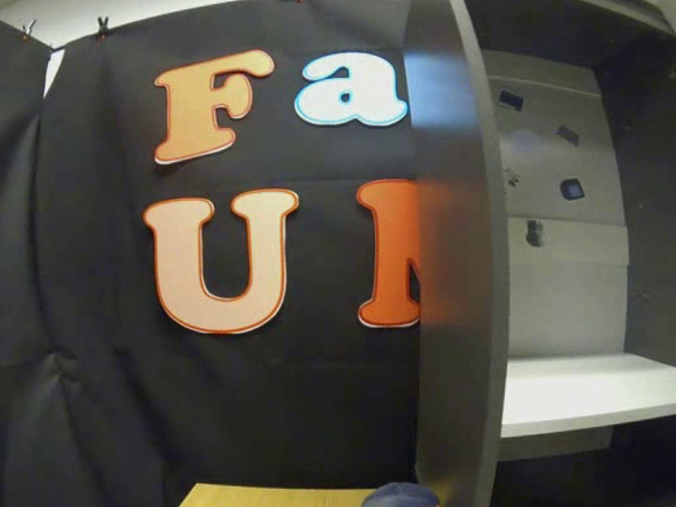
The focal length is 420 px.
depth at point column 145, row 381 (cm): 80.8
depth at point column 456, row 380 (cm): 42.4
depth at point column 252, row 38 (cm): 87.7
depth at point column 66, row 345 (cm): 73.8
